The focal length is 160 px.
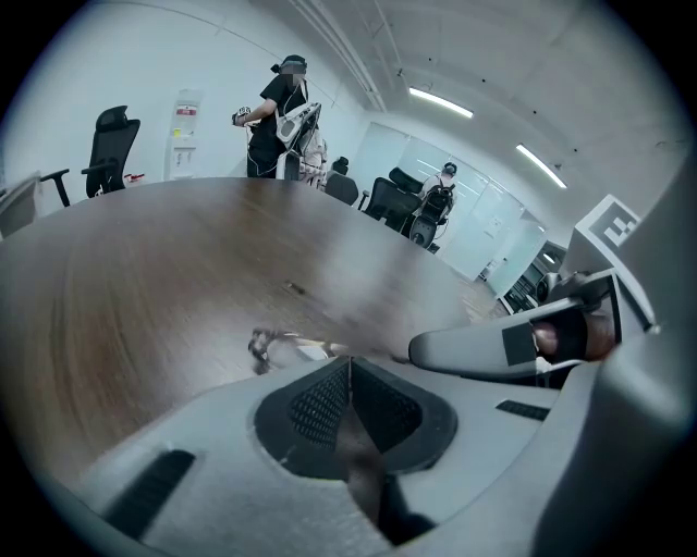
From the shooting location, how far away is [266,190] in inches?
16.70

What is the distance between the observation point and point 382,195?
1.483 meters

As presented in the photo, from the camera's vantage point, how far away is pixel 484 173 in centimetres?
263.6

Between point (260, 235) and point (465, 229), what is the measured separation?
4254 mm

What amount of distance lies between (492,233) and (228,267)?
457.9 cm

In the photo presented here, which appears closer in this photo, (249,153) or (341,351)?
(341,351)

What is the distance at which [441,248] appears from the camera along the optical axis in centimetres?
360.7

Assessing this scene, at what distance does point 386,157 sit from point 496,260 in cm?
359.9

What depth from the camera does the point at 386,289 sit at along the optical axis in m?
0.264

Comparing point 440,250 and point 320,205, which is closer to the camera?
point 320,205

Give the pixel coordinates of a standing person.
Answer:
(282, 109)

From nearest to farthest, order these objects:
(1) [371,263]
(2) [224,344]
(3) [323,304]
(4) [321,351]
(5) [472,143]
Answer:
(2) [224,344] → (4) [321,351] → (3) [323,304] → (1) [371,263] → (5) [472,143]

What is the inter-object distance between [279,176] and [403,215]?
3.908 feet

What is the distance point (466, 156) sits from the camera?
2648mm

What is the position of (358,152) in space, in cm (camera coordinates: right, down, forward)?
(30.3, -301.2, 351.3)

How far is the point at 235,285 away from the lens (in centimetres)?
15.1

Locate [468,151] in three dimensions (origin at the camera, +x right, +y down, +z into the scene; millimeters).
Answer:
(2674, -2692, 2589)

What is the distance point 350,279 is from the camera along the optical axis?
0.247m
